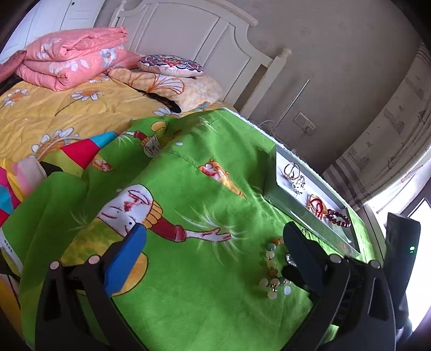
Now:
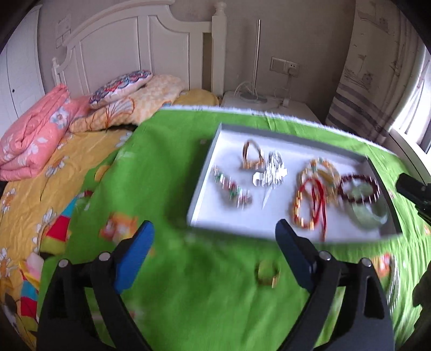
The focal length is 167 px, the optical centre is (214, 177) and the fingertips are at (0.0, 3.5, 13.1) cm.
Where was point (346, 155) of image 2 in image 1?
[334, 200]
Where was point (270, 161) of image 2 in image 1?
[299, 180]
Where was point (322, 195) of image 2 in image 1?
[321, 211]
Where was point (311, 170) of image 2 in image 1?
[316, 197]
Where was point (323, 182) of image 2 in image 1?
[322, 206]
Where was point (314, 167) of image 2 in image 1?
[317, 196]
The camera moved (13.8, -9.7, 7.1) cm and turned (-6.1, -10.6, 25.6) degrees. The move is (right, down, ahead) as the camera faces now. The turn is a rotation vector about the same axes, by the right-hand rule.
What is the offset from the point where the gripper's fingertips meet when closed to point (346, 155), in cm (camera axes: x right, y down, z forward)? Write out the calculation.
Same point in image 1: (334, 200)
Lens distortion: too large to triangulate
Depth by eye: about 23.0 cm
Right of the camera: about 23.7 cm
Down from the camera: about -4.0 cm
From the fingertips = (right, down, depth) - fingertips = (23.7, -4.0, 23.0) - (0.0, 3.5, 13.1) = (23.7, -7.5, 9.9) cm
Between the fingers? no
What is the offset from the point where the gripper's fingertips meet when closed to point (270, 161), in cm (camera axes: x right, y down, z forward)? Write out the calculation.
Same point in image 1: (299, 180)
Lens distortion: too large to triangulate
Depth by eye: about 20.4 cm
Right of the camera: about 7.1 cm
Down from the camera: about -2.0 cm
From the fingertips = (right, down, depth) - fingertips = (7.1, -2.0, 20.4) - (0.0, 3.5, 13.1) = (7.1, -5.5, 7.3) cm
Between the fingers? no
